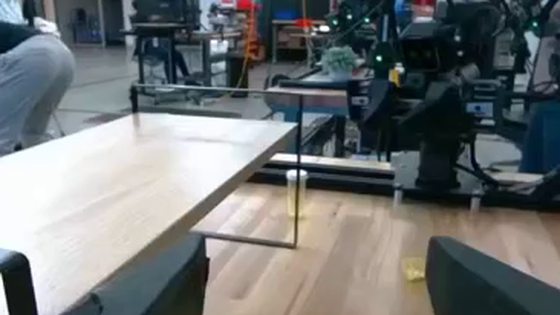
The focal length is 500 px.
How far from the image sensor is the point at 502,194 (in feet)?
2.250

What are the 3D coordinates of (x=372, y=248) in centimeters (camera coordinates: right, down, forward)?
(10.6, 10.5, 56.5)

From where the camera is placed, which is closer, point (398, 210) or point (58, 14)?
point (398, 210)

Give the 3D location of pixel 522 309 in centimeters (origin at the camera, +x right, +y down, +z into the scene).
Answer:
(3.6, 2.3, 7.2)

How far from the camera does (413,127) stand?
2.221ft

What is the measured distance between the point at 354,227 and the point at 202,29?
13.000ft

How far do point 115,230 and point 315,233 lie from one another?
0.379 meters

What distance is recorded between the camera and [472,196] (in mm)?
683

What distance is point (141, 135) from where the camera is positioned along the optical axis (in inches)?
17.86

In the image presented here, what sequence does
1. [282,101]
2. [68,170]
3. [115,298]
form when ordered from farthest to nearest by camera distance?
[282,101]
[68,170]
[115,298]

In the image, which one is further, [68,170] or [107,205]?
[68,170]

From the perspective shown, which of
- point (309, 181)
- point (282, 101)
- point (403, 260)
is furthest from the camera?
point (282, 101)

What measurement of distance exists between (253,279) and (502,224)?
0.343m

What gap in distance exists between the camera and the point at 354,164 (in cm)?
85.6

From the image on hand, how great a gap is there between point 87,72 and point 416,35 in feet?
13.728

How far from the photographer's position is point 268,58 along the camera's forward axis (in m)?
4.404

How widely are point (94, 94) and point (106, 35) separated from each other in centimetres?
65.6

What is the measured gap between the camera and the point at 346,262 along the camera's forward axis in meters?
0.531

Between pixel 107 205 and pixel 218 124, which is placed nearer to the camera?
pixel 107 205

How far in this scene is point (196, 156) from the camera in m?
0.384

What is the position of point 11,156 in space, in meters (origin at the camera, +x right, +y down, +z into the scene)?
(-0.212, 0.000, 0.390)

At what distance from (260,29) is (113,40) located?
1385mm

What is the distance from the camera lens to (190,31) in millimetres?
4309
